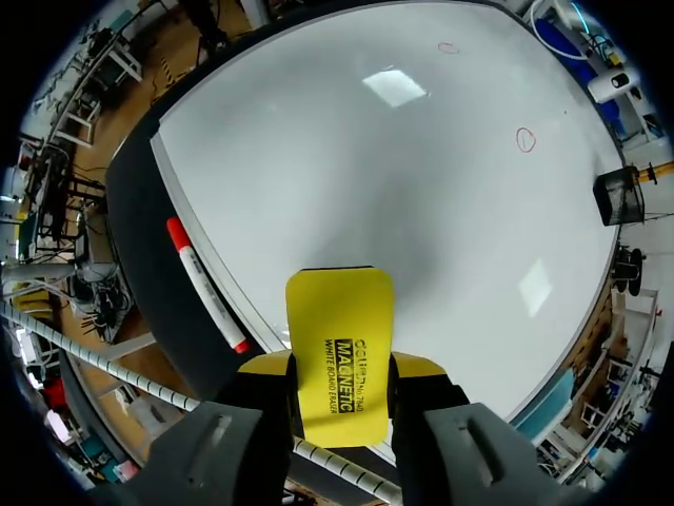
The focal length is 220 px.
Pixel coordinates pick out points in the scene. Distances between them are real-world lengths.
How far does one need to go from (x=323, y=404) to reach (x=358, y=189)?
14.9cm

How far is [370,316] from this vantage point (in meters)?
0.09

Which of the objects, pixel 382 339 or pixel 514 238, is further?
pixel 514 238

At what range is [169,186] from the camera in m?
0.17

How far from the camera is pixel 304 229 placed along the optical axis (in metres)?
0.17

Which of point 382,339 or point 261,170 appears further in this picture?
point 261,170

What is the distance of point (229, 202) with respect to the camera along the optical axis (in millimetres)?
170

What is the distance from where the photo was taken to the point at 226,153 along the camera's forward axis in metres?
0.17

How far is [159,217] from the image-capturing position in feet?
0.56

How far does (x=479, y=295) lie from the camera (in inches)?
6.54

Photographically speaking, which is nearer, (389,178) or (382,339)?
(382,339)

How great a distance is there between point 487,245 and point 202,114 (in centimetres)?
32.1

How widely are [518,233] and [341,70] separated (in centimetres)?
24.4

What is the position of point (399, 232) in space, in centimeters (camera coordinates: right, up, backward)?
(4.4, 2.0, -16.8)

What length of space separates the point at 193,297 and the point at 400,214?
0.20m

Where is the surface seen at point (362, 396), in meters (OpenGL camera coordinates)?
(0.010, -0.065, -0.090)

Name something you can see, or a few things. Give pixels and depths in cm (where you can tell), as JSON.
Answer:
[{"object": "black holder", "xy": [616, 195]}, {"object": "marker", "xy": [205, 291], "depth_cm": 16.6}, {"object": "eraser", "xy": [339, 354], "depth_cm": 9.0}]

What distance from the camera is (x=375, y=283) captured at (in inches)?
3.59
